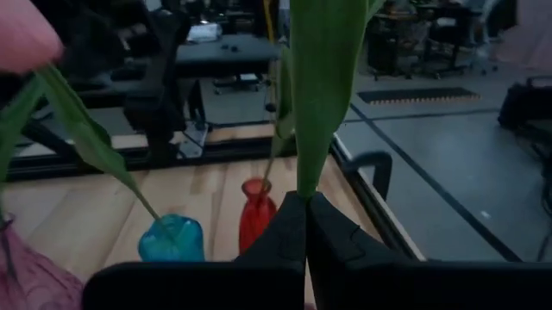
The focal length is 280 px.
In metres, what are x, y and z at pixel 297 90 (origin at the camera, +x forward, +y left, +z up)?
(0.085, -0.006, 0.020)

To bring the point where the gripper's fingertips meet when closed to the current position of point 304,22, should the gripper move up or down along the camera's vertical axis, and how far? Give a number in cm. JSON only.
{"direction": "up", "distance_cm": 5.5}

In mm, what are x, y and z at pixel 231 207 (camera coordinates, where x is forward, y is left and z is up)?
(473, 80, -86)

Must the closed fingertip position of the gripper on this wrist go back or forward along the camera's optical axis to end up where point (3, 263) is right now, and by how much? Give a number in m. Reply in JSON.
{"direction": "forward", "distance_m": 0.138}

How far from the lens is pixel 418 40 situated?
13.792 feet

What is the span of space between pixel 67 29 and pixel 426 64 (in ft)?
15.71

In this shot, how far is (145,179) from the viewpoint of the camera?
1.796 ft

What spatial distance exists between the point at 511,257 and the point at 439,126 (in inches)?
61.47

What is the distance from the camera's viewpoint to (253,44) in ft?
3.41

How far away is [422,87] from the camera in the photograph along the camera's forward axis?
11.880ft

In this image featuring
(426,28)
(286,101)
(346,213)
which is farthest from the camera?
(426,28)

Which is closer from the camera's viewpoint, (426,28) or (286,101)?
(286,101)

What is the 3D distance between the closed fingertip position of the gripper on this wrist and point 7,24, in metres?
0.15

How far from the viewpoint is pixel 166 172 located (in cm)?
56.7

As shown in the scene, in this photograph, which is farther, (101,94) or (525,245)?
(525,245)

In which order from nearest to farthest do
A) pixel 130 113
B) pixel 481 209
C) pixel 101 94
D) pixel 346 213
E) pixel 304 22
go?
1. pixel 304 22
2. pixel 346 213
3. pixel 130 113
4. pixel 101 94
5. pixel 481 209

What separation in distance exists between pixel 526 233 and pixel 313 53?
1978mm

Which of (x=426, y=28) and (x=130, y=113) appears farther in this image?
(x=426, y=28)

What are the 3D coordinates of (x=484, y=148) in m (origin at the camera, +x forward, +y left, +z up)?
(2.269, -1.686, 0.065)

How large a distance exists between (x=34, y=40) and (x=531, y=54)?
5493 millimetres

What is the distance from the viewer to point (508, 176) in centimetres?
192.5

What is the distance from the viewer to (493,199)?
1730 mm

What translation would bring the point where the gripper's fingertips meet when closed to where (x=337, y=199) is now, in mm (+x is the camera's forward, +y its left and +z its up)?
(371, -91, -55)

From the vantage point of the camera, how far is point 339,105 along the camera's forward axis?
0.09 m

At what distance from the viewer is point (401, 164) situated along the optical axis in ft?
6.89

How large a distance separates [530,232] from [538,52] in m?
3.78

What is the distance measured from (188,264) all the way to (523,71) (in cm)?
558.8
